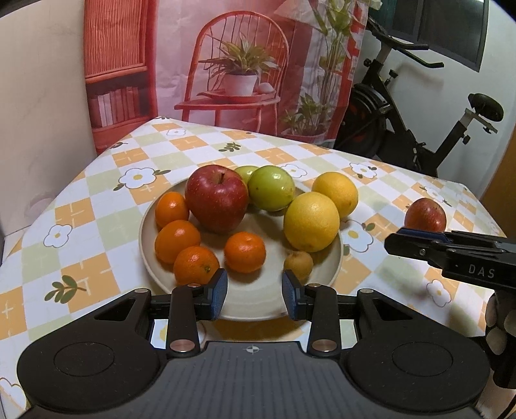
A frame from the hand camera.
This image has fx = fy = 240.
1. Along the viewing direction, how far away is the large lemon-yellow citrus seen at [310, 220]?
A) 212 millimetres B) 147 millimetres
A
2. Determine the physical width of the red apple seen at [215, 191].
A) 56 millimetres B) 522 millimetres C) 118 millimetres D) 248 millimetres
A
